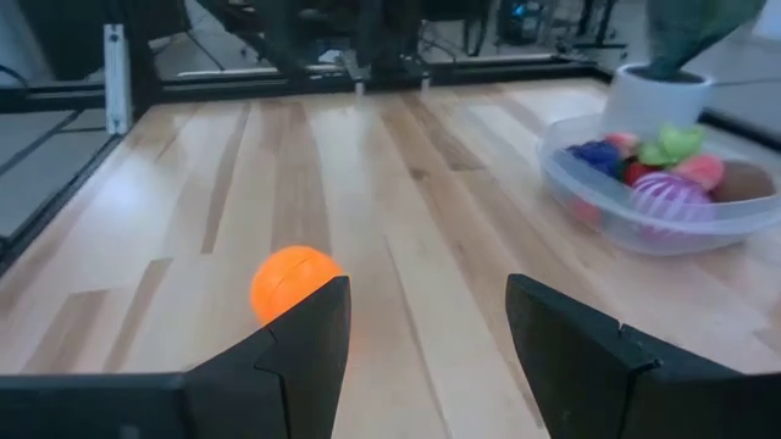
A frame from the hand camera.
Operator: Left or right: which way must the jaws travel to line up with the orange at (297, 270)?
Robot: left
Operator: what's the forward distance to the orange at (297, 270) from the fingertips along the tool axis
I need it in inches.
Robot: 4 inches
